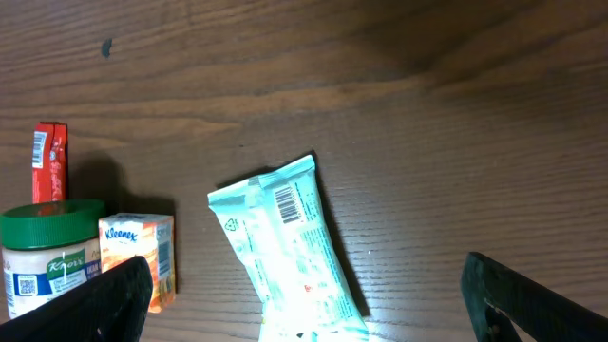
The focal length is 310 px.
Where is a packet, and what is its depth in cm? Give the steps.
Location: (49, 158)
Edge pixels: (32, 163), (66, 163)
Size in pixels = 66 - 32 = 34 px
True size ≈ 2.9 cm
Depth = focal length * true size / size in pixels = 310 * 2.9 / 34 = 26.4 cm
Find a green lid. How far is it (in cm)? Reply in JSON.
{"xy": [51, 224], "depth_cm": 22.3}
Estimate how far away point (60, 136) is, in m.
0.27
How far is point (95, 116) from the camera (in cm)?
26.6
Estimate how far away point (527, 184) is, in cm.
19.2
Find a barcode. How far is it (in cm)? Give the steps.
Location: (283, 195)
Edge pixels: (282, 189), (292, 221)
Size in pixels = sqrt((292 - 282)^2 + (221 - 189)^2) = 34 px
True size ≈ 2.4 cm
Depth = focal length * true size / size in pixels = 310 * 2.4 / 34 = 21.9 cm
